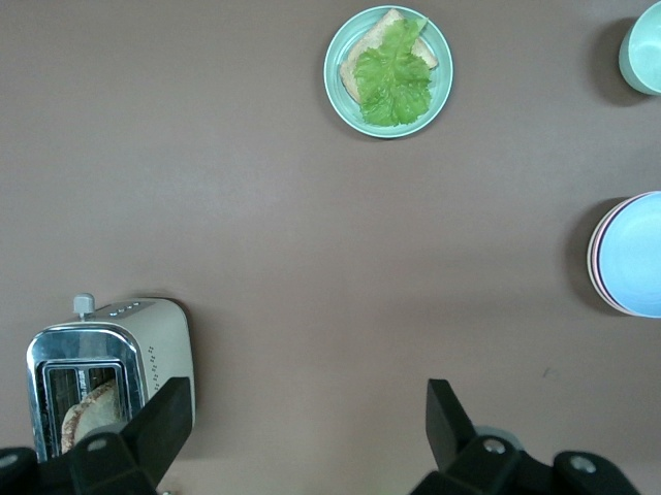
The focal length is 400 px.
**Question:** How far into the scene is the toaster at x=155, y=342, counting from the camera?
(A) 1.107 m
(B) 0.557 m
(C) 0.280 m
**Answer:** (B) 0.557 m

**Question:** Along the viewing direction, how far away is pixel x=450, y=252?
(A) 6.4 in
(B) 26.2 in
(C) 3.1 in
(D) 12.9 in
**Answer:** (B) 26.2 in

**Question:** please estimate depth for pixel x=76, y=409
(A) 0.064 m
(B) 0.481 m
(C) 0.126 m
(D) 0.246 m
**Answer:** (B) 0.481 m

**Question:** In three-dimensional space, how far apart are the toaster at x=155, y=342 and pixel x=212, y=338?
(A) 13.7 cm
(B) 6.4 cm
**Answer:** (A) 13.7 cm

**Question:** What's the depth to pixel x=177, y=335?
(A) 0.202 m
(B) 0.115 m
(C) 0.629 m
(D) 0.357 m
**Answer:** (C) 0.629 m

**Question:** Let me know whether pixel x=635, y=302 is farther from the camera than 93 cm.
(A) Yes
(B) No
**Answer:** (B) No

